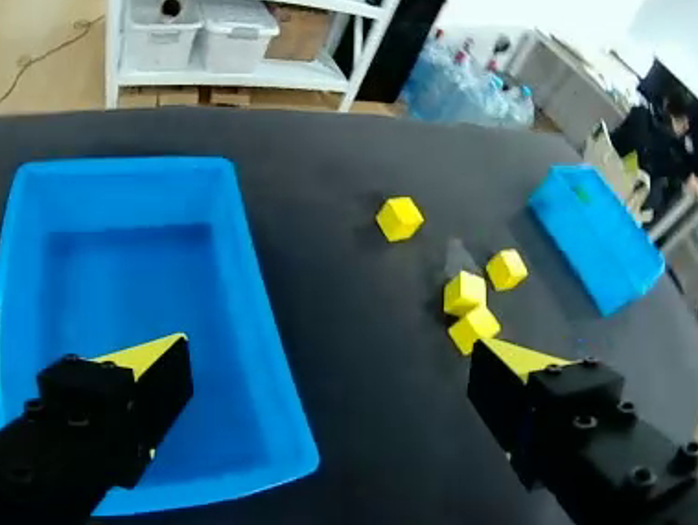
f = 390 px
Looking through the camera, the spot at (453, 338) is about three hundred fifty-five millimetres away.
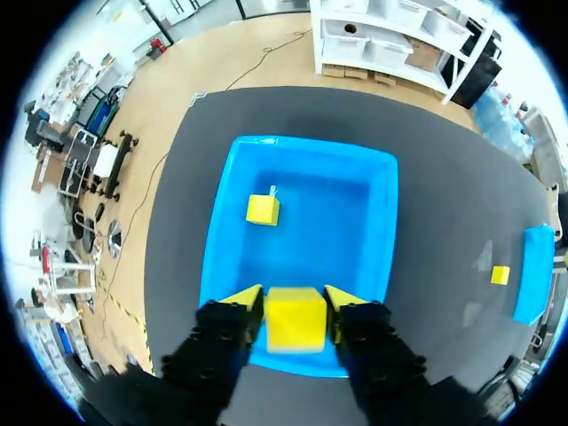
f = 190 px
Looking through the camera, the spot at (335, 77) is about one thousand one hundred eight millimetres away.
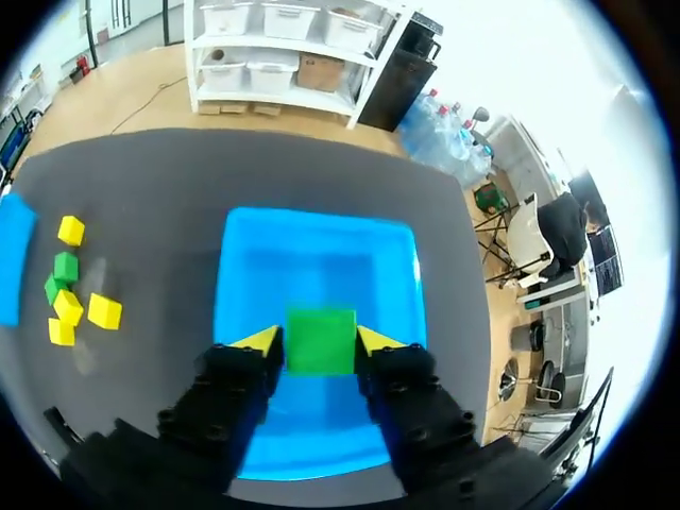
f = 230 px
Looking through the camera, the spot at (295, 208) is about two hundred sixty-eight millimetres away.
